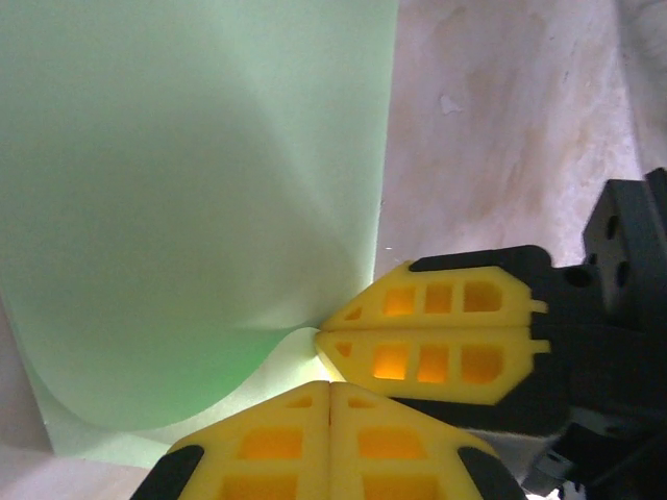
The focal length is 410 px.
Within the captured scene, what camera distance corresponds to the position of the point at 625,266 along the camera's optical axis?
3.86 inches

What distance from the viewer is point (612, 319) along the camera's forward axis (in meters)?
0.10

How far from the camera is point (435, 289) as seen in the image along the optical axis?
0.390 feet

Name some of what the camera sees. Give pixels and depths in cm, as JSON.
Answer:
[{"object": "sheet", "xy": [199, 188], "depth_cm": 8.9}]

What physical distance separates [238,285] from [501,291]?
0.07 metres

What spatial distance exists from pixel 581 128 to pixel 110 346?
284mm

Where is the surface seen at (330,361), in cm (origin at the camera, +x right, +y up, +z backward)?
(0.1, -3.1, -11.8)

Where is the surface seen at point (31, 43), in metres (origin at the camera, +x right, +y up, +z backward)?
(-0.045, 0.032, -0.062)

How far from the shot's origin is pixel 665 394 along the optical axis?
78mm

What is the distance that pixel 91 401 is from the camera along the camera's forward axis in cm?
8.6

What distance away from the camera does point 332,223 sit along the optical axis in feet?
0.40

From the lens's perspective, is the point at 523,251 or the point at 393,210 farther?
the point at 393,210

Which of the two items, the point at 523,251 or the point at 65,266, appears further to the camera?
the point at 523,251

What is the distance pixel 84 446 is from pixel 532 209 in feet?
0.78

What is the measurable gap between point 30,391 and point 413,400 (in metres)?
0.08

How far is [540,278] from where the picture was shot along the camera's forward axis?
10.5 cm

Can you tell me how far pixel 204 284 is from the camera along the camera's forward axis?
0.318ft

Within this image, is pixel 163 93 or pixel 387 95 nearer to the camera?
pixel 163 93
